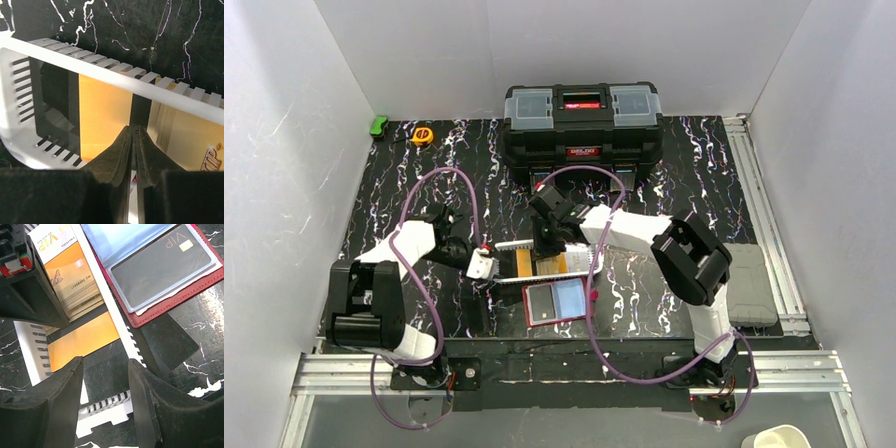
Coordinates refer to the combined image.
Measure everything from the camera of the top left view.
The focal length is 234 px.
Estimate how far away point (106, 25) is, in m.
0.151
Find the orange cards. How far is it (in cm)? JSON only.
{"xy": [104, 114], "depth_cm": 16.1}
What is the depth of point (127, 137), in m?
0.121
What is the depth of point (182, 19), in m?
0.130
